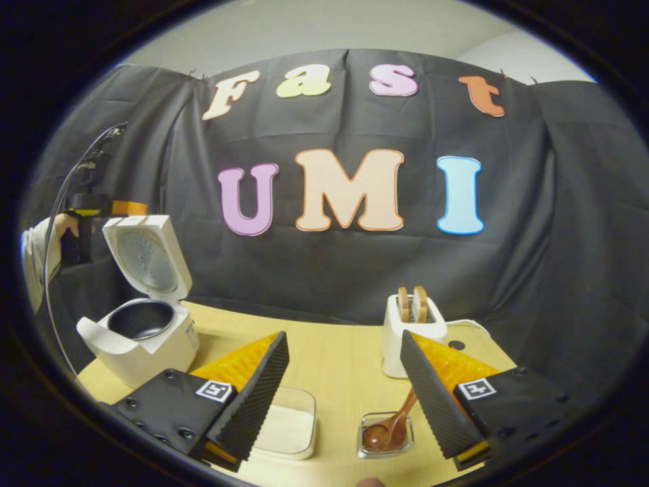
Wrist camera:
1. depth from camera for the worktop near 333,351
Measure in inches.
The camera is 20.3 in from the worktop near 333,351.
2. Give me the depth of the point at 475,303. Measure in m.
It's roughly 0.613 m from the lens.
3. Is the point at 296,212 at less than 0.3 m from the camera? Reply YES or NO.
NO
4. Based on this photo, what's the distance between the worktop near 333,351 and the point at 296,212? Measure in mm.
Close to 516 mm.
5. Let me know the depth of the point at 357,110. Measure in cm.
Roughly 67.0 cm.
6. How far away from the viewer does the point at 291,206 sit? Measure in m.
I'd say 0.745 m.
